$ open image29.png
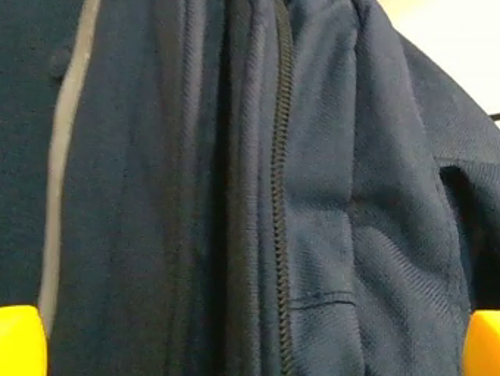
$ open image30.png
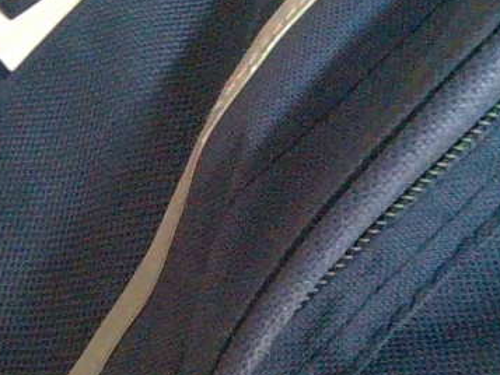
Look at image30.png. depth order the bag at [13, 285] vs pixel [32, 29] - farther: pixel [32, 29]
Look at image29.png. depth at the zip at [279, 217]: 14.6 centimetres
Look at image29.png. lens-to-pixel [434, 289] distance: 16.1 centimetres
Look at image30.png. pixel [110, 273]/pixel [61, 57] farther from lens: pixel [61, 57]
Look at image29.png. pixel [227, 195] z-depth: 15.3 centimetres
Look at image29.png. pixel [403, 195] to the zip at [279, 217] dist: 4.0 centimetres
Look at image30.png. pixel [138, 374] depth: 11.9 centimetres
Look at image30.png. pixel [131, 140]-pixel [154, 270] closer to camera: pixel [154, 270]
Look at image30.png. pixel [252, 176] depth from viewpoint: 11.0 centimetres
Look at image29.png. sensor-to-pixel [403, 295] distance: 15.9 centimetres
